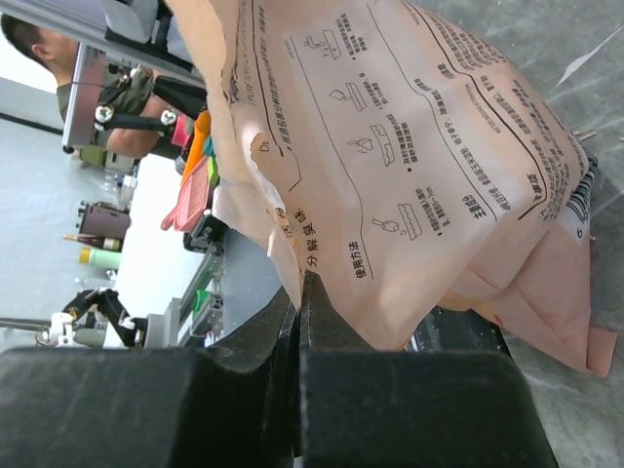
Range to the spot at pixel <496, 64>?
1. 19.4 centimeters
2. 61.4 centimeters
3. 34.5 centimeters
1
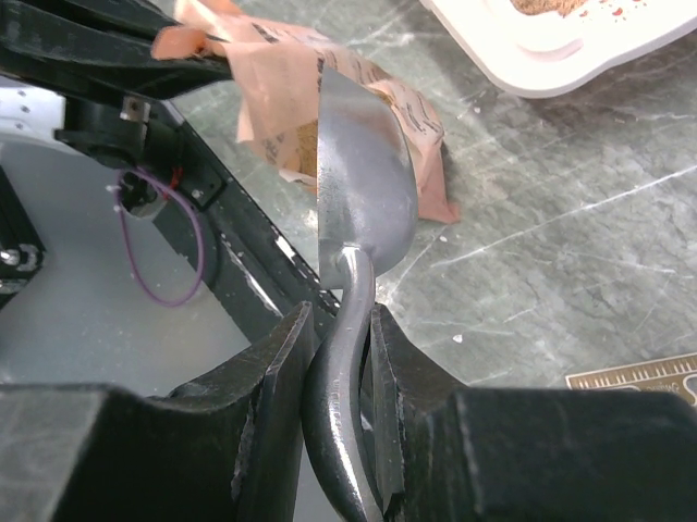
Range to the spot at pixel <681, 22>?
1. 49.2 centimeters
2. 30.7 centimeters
2
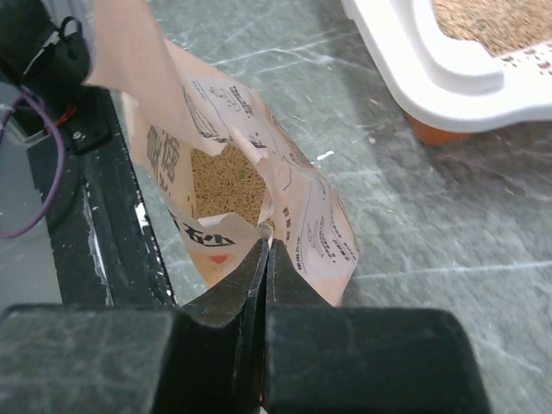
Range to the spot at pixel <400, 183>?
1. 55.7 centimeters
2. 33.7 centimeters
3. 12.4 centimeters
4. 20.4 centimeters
2
